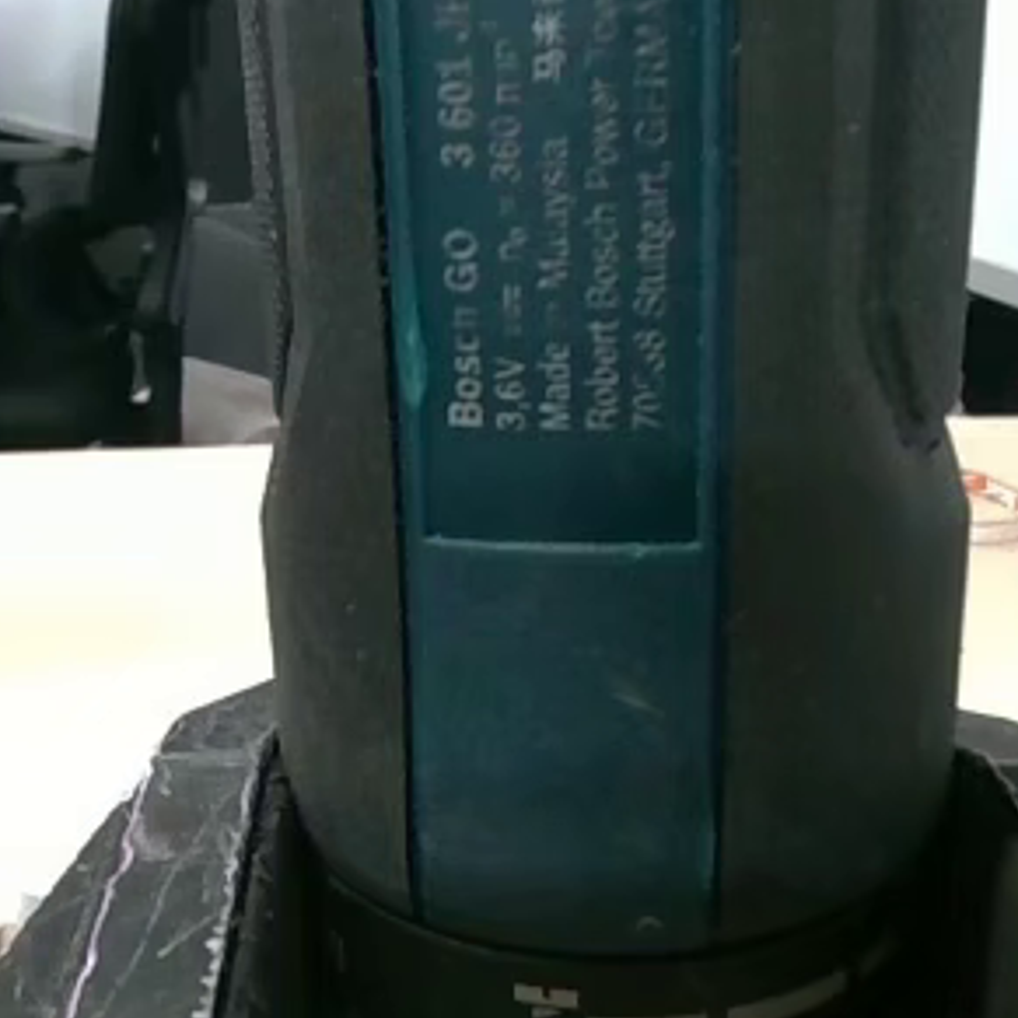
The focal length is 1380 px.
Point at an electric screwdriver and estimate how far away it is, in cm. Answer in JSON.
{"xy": [617, 19], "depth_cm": 5.7}
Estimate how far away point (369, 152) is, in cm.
6.1
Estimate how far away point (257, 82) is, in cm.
6.5
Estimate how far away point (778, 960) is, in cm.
6.9
